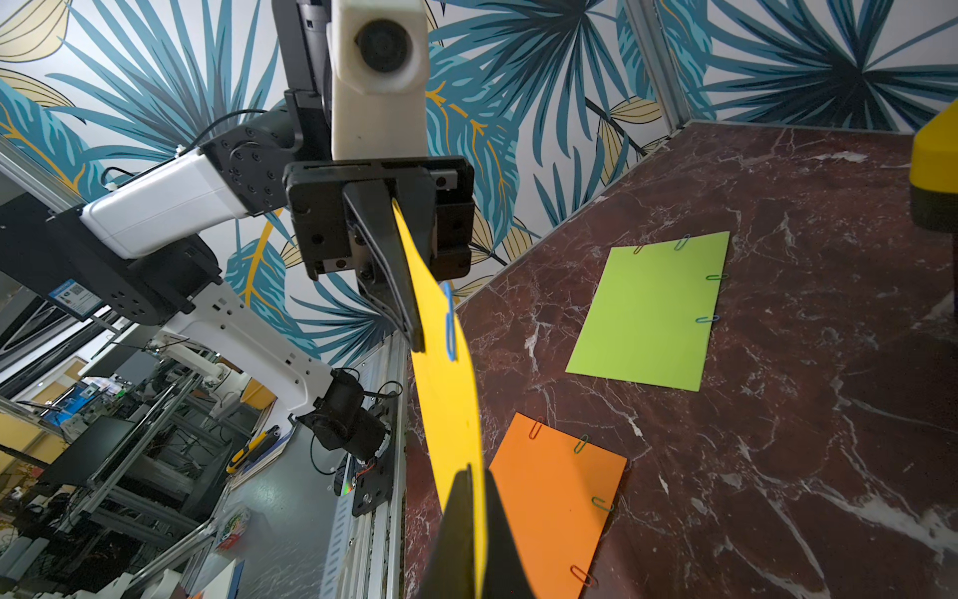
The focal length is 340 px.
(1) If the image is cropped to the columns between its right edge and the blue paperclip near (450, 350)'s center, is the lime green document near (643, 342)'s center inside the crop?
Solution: yes
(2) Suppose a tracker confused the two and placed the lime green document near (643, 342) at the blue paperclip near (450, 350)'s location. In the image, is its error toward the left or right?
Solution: left
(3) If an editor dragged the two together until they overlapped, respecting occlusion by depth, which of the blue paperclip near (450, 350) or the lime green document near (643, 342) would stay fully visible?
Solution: the blue paperclip
